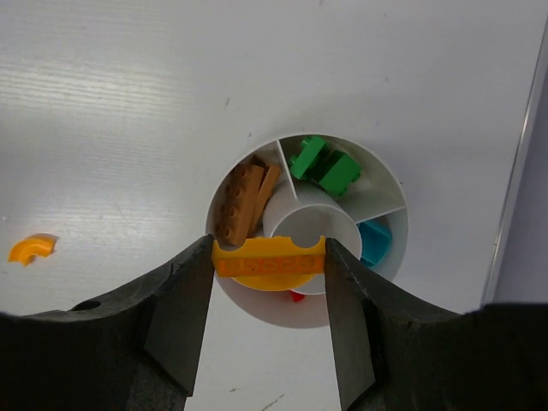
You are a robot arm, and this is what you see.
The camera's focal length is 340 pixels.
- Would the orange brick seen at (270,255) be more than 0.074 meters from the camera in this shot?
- Yes.
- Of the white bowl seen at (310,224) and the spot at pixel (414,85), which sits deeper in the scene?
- The spot at pixel (414,85).
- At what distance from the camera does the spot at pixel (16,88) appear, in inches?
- Around 11.3 inches.
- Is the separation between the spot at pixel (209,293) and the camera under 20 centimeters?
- Yes.
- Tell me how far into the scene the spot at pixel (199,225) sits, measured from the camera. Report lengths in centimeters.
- Around 32.9 centimeters.
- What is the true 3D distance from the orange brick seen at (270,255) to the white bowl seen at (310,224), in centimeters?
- Around 8.7 centimeters.
